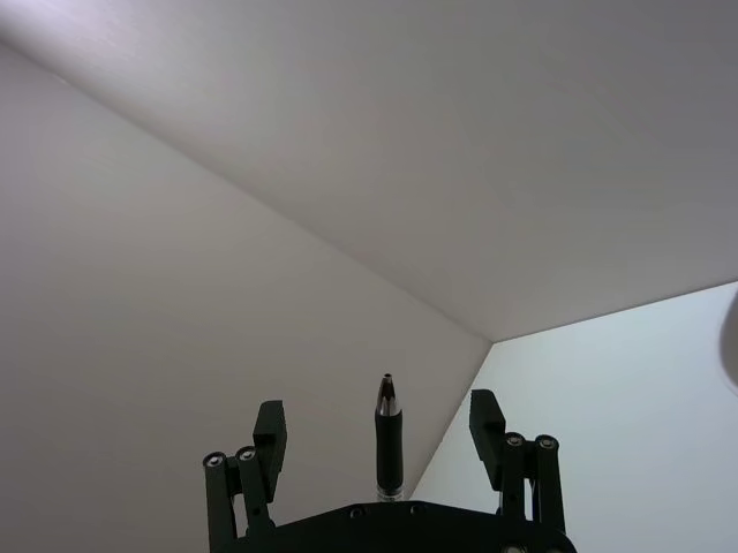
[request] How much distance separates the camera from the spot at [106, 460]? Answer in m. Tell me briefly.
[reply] In camera coordinates, the spot at [106, 460] has a depth of 0.700 metres.
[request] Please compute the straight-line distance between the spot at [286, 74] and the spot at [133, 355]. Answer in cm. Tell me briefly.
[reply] The estimated distance from the spot at [133, 355] to the spot at [286, 74] is 53.7 centimetres.
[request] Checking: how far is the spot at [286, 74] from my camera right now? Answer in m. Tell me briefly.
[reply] The range from the camera to the spot at [286, 74] is 0.449 metres.
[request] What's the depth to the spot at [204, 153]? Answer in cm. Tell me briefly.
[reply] The camera is separated from the spot at [204, 153] by 76.9 centimetres.
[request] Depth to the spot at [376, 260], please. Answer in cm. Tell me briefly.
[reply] In this image, the depth of the spot at [376, 260] is roughly 77.4 centimetres.
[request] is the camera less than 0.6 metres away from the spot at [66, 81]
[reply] nope
